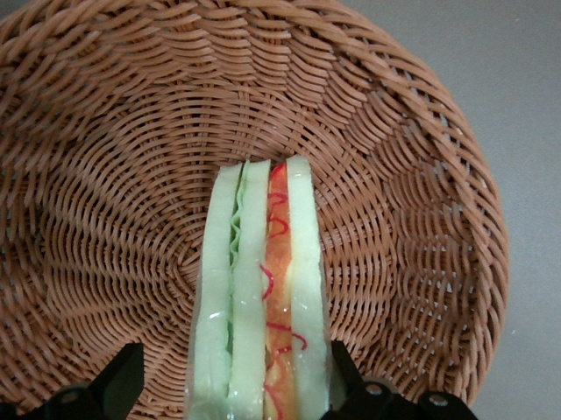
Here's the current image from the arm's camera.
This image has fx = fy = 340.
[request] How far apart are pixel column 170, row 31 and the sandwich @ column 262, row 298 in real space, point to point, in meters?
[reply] 0.129
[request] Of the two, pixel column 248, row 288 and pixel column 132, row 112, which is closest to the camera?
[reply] pixel column 248, row 288
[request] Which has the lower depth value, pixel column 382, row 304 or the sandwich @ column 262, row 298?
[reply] sandwich @ column 262, row 298
